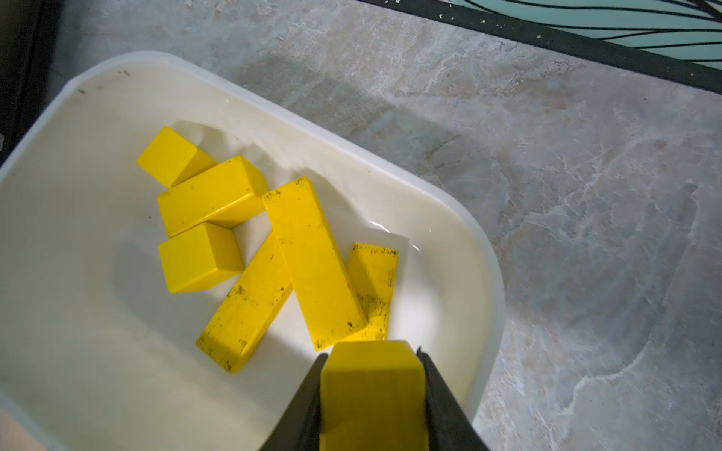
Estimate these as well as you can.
Operator: To shove the black strip near (520, 30) toward the middle of the image, which side of it do you press on, right or left?
Robot: right
Operator: In which direction, right or left, would the white tray near (106, 371) travel across the frame if it were taken away from the middle?
Robot: left
